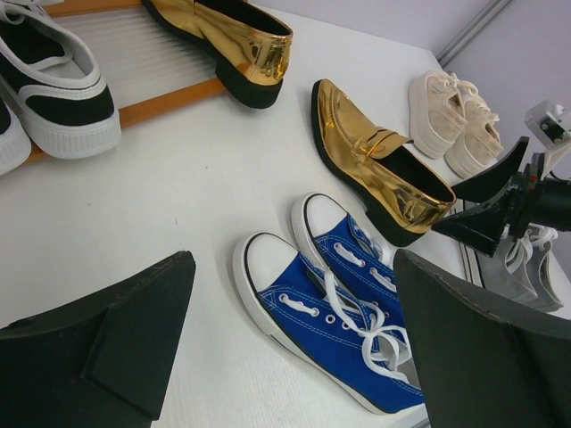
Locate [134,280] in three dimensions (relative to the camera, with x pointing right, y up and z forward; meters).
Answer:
(-0.049, -0.021, 0.108)

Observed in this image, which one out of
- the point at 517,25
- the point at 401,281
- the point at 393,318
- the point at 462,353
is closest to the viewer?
the point at 462,353

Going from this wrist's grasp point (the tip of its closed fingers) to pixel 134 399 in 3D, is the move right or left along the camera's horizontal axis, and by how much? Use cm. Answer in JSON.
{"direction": "left", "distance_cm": 4.4}

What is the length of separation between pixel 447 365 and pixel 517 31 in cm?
97.2

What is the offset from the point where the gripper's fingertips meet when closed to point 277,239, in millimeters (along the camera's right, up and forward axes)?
(-14, -8, 228)

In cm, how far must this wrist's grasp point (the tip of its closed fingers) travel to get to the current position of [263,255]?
21.2

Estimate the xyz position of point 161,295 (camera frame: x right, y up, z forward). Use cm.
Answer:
(-4.3, -2.7, 11.6)

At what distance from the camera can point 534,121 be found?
0.358 m

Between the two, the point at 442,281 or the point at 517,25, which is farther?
the point at 517,25

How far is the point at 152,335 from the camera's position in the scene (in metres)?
0.108

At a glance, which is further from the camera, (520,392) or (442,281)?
(442,281)

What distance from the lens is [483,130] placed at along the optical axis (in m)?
0.657

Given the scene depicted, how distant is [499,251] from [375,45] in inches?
20.34

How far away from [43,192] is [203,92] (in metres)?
0.220

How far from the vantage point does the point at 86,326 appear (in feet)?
0.246

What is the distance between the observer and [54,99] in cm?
27.5

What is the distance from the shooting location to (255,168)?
18.17 inches

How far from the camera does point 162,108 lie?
0.409m

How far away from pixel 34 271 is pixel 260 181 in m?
0.259

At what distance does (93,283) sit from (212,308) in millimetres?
113

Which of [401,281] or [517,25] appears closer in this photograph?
[401,281]

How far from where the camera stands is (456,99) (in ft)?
2.142

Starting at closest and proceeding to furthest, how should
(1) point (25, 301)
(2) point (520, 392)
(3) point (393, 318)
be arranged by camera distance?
1. (2) point (520, 392)
2. (1) point (25, 301)
3. (3) point (393, 318)

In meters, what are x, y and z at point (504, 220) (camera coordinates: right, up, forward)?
(0.238, -0.007, 0.384)

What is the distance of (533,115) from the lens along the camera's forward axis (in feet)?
1.192

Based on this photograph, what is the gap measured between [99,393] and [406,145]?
64.3 cm

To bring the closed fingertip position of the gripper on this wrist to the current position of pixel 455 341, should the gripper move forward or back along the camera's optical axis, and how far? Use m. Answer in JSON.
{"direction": "back", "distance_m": 0.058}
